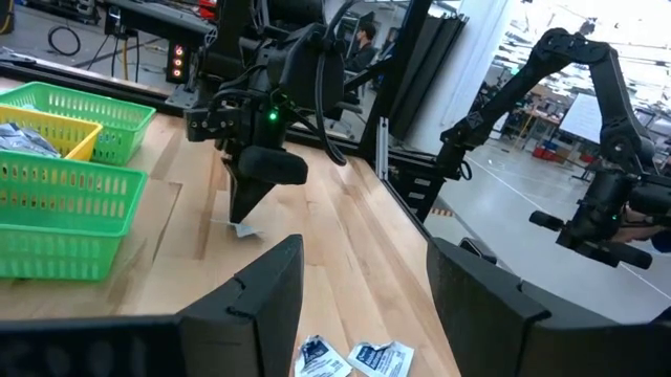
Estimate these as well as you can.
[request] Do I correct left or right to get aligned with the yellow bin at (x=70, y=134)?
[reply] left
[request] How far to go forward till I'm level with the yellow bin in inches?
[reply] 11.9
